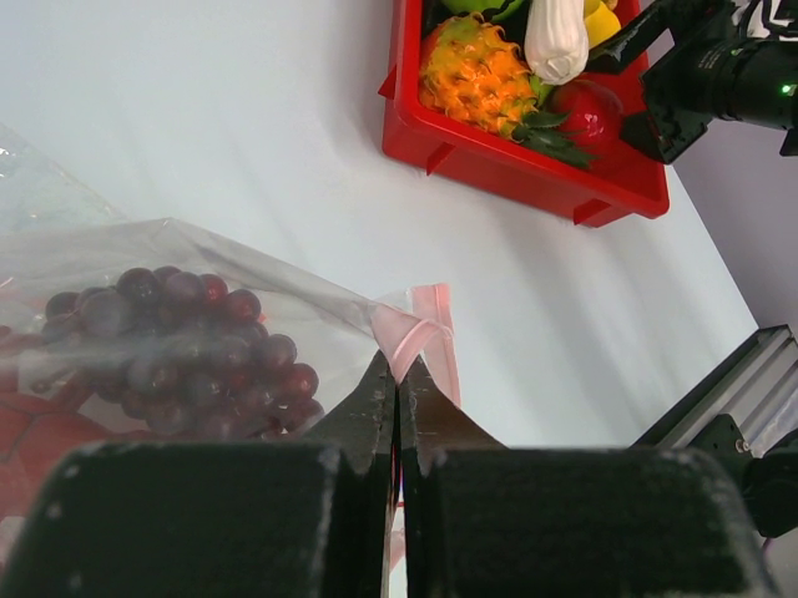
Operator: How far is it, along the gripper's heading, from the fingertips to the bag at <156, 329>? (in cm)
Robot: 9.0 centimetres
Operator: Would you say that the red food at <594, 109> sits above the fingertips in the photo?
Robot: yes
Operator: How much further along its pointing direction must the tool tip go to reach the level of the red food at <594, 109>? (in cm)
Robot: 35.3 centimetres
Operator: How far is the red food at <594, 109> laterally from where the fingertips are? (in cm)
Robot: right by 18.4 centimetres
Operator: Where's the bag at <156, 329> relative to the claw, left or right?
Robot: left
